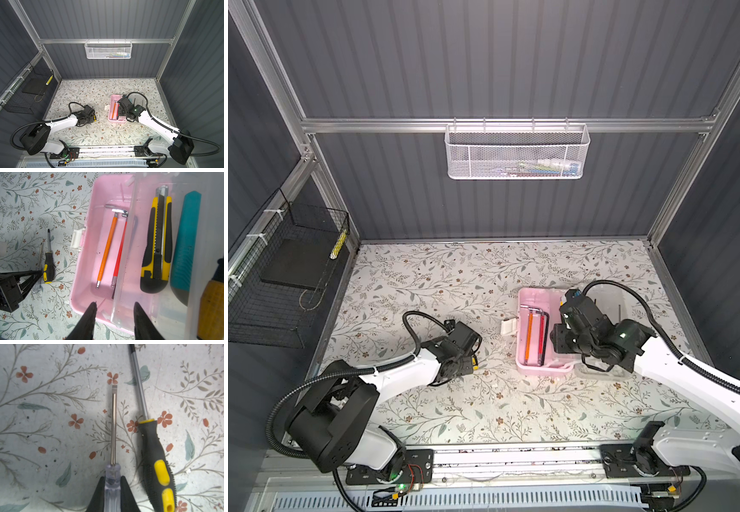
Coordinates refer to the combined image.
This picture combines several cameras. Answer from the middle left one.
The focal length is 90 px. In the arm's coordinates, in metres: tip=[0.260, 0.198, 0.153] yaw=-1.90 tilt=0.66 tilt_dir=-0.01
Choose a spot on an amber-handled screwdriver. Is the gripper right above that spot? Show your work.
Amber-handled screwdriver: at (218, 303)
Where the gripper would land: (127, 285)
Offset right in the image ≈ 0.095 m
Offset up in the image ≈ 0.007 m, ignoring height (the point only appears below the landing spot because of the viewpoint)
Image right, in the arm's axes = (cos(yaw), sin(yaw)) = (cos(-1.90), sin(-1.90)) = (-0.323, -0.946)
Image up, in the arm's axes = (-sin(yaw), cos(yaw)) = (0.946, -0.323)
Move = offset right * image right + offset up * image up = 0.095 * (-0.323, -0.946) + 0.007 * (0.946, -0.323) = (-0.024, -0.092) m
Target = tip + move = (0.260, 0.198) + (-0.024, -0.092) = (0.236, 0.106) m
Distance to move = sqrt((-0.024)^2 + (-0.092)^2) = 0.095 m
Lined up (within 0.02 m)? 0.095 >= 0.02, so no
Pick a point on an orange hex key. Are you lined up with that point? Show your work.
Orange hex key: at (108, 249)
Where the gripper would land: (127, 285)
Offset right in the image ≈ -0.046 m
Offset up in the image ≈ 0.085 m
Image right, in the arm's axes = (cos(yaw), sin(yaw)) = (cos(-1.90), sin(-1.90)) = (-0.323, -0.946)
Image up, in the arm's axes = (-sin(yaw), cos(yaw)) = (0.946, -0.323)
Move = offset right * image right + offset up * image up = -0.046 * (-0.323, -0.946) + 0.085 * (0.946, -0.323) = (0.095, 0.016) m
Target = tip + move = (0.260, 0.198) + (0.095, 0.016) = (0.355, 0.214) m
Distance to move = sqrt(0.095^2 + 0.016^2) = 0.096 m
Lined up (within 0.02 m)? 0.096 >= 0.02, so no
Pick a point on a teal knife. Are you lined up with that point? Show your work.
Teal knife: at (186, 247)
Where the gripper would land: (127, 285)
Offset right in the image ≈ 0.093 m
Offset up in the image ≈ 0.063 m
Image right, in the arm's axes = (cos(yaw), sin(yaw)) = (cos(-1.90), sin(-1.90)) = (-0.323, -0.946)
Image up, in the arm's axes = (-sin(yaw), cos(yaw)) = (0.946, -0.323)
Move = offset right * image right + offset up * image up = 0.093 * (-0.323, -0.946) + 0.063 * (0.946, -0.323) = (0.030, -0.108) m
Target = tip + move = (0.260, 0.198) + (0.030, -0.108) = (0.290, 0.090) m
Distance to move = sqrt(0.030^2 + (-0.108)^2) = 0.112 m
Lined up (within 0.02 m)? 0.112 >= 0.02, so no
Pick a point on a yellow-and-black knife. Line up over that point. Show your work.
Yellow-and-black knife: at (156, 253)
Where the gripper would land: (127, 285)
Offset right in the image ≈ 0.052 m
Offset up in the image ≈ 0.057 m
Image right, in the arm's axes = (cos(yaw), sin(yaw)) = (cos(-1.90), sin(-1.90)) = (-0.323, -0.946)
Image up, in the arm's axes = (-sin(yaw), cos(yaw)) = (0.946, -0.323)
Move = offset right * image right + offset up * image up = 0.052 * (-0.323, -0.946) + 0.057 * (0.946, -0.323) = (0.037, -0.068) m
Target = tip + move = (0.260, 0.198) + (0.037, -0.068) = (0.297, 0.130) m
Distance to move = sqrt(0.037^2 + (-0.068)^2) = 0.077 m
Already lined up (within 0.02 m)? 0.077 >= 0.02, so no
